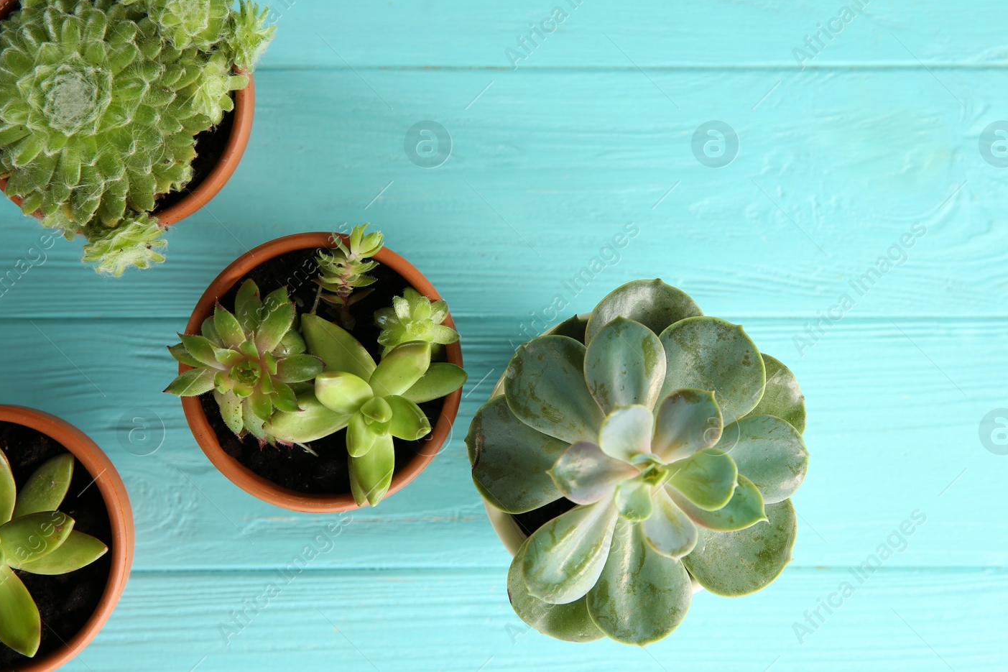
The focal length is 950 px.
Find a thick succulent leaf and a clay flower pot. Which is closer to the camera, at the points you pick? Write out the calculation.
Thick succulent leaf: pixel (639, 591), depth ≈ 32.7 cm
Clay flower pot: pixel (241, 468), depth ≈ 36.9 cm
Comparison: 32.7 < 36.9
Answer: thick succulent leaf
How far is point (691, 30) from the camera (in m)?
0.44
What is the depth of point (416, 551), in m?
0.43
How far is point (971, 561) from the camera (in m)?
0.44
